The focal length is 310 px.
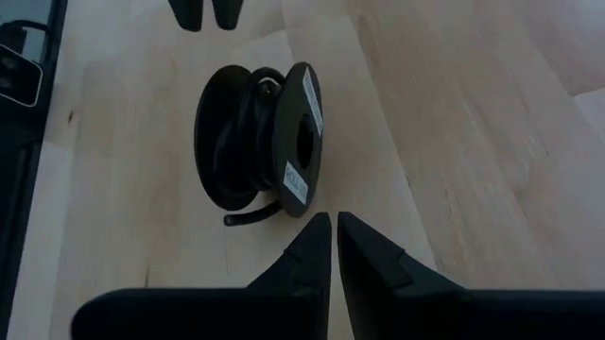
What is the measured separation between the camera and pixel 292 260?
0.069m

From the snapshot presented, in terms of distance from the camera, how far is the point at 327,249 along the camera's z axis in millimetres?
75

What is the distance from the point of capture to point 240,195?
12.8 centimetres

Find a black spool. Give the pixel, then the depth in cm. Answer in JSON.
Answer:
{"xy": [260, 142], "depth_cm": 11.3}

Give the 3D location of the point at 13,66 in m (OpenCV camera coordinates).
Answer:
(-0.217, -0.079, 0.227)

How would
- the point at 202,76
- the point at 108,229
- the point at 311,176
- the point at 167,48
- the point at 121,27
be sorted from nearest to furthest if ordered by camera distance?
the point at 311,176 < the point at 108,229 < the point at 202,76 < the point at 167,48 < the point at 121,27

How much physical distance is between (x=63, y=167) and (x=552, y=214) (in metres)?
0.289

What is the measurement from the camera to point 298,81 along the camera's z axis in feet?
0.402

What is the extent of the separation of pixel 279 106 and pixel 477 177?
9.9 cm

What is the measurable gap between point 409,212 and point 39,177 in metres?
0.250

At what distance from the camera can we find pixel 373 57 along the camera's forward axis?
7.15 inches

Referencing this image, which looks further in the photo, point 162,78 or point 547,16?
point 162,78

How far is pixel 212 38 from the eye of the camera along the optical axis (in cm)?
22.3

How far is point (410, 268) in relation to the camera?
65 mm

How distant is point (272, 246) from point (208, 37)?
6.37 inches

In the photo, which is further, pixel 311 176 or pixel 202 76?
pixel 202 76

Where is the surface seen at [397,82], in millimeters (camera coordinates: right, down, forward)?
(52, -50, 172)

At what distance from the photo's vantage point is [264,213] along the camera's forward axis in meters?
0.130
